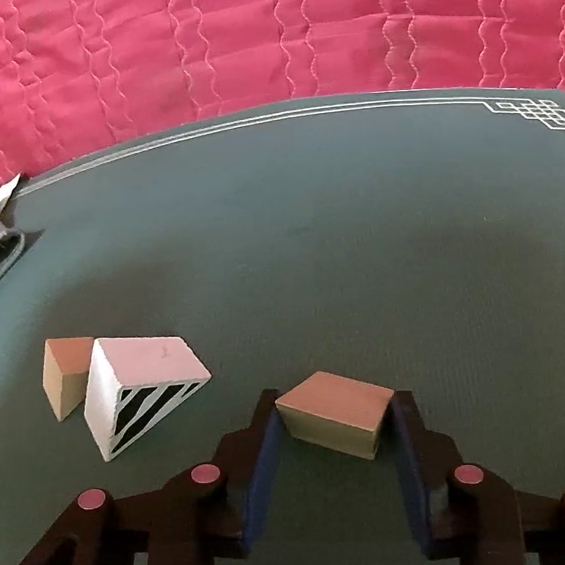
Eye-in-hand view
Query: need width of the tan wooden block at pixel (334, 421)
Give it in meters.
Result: I'd say 0.032 meters.
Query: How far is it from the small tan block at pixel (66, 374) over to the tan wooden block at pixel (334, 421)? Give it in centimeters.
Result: Approximately 11.5 centimeters.
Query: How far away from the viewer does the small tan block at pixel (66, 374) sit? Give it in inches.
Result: 5.2 inches or so.
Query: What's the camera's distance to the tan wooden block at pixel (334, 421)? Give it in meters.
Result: It's roughly 0.107 meters from the lens.
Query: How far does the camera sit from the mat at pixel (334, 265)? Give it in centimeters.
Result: 18.2 centimeters from the camera.
